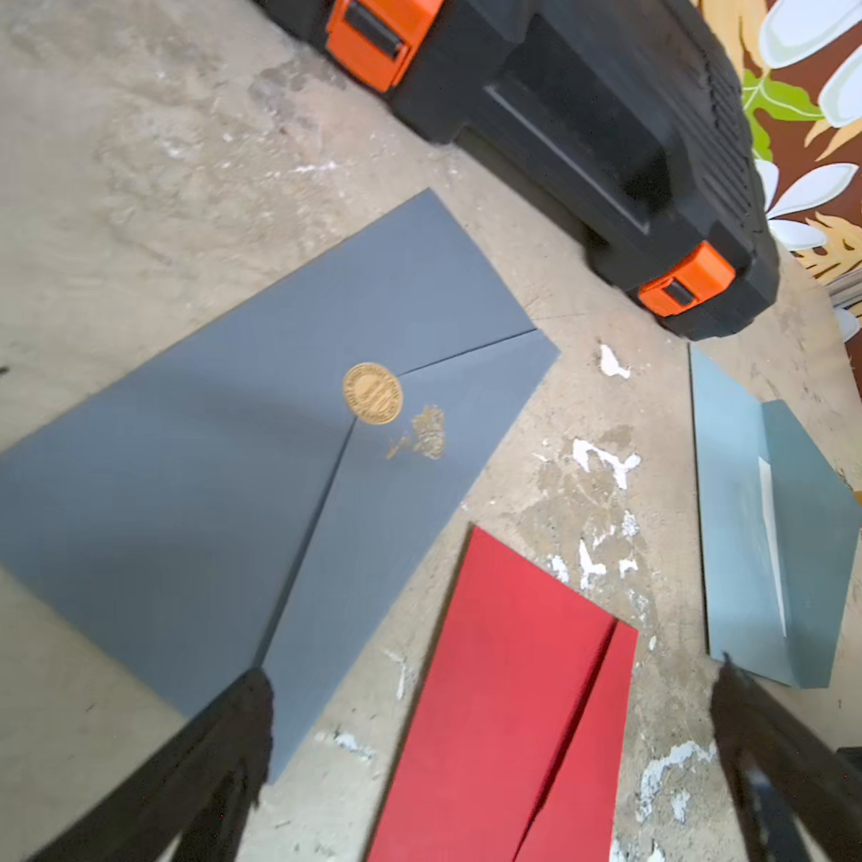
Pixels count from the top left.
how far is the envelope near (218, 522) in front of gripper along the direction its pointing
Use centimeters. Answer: Approximately 5.8 centimeters.
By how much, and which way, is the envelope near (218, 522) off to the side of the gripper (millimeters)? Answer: Around 87 millimeters left.
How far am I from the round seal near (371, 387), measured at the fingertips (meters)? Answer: 0.130 meters in a straight line.
